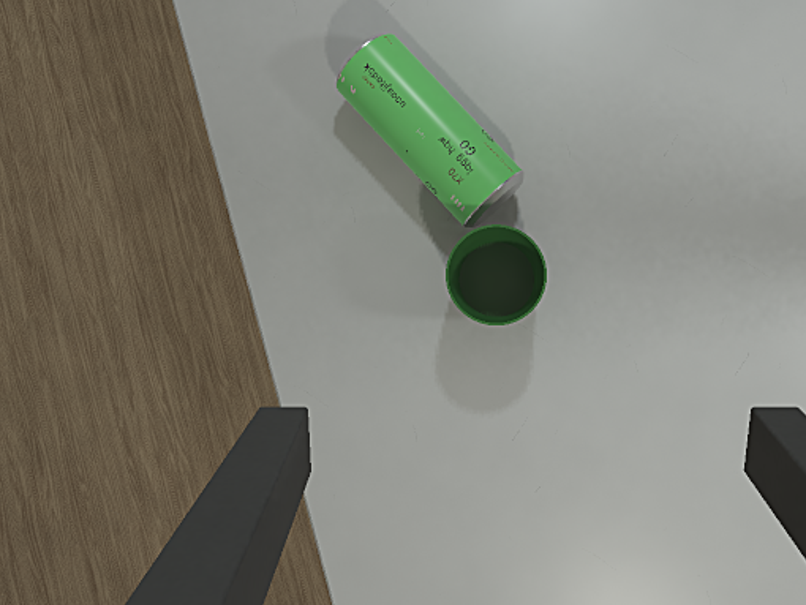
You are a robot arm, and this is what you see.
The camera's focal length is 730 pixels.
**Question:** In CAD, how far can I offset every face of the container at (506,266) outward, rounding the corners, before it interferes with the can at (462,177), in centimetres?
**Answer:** 0.8 cm

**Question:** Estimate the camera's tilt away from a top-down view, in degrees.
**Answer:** 8 degrees

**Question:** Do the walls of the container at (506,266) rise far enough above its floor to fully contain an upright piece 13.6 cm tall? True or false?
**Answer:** False

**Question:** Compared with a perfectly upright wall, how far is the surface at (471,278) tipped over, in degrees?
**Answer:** 90 degrees

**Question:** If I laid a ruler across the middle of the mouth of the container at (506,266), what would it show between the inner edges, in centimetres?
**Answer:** 5.7 cm

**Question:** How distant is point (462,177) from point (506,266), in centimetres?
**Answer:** 7.7 cm

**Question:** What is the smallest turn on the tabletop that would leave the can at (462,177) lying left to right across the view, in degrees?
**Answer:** 48 degrees

